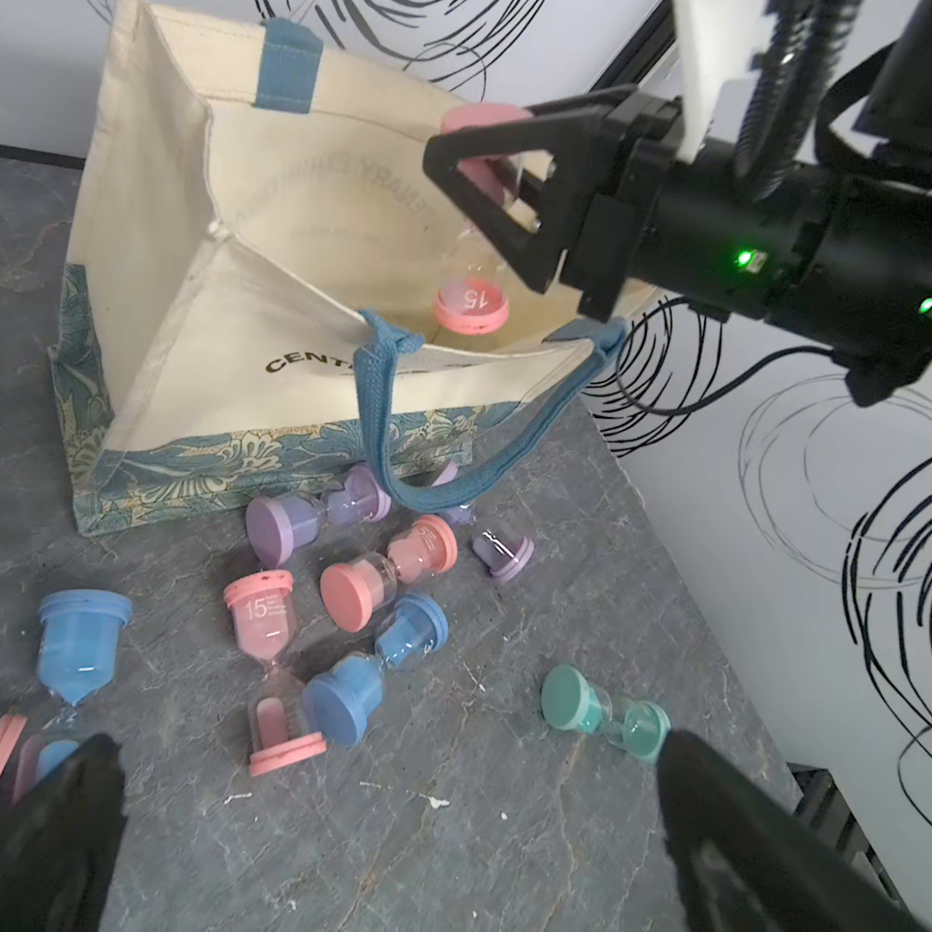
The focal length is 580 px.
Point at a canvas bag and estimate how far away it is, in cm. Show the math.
Position in the image: (265, 223)
Endpoints: (68, 253), (606, 360)
Span in pixels = sqrt((606 - 68)^2 + (360 - 253)^2) = 549 px
Actual span: about 30.8 cm
Distance from the camera = focal length * actual span / span in pixels = 580 * 30.8 / 549 = 32.5 cm
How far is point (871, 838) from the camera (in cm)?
58.7
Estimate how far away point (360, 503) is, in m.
0.42
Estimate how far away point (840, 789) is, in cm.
60.4
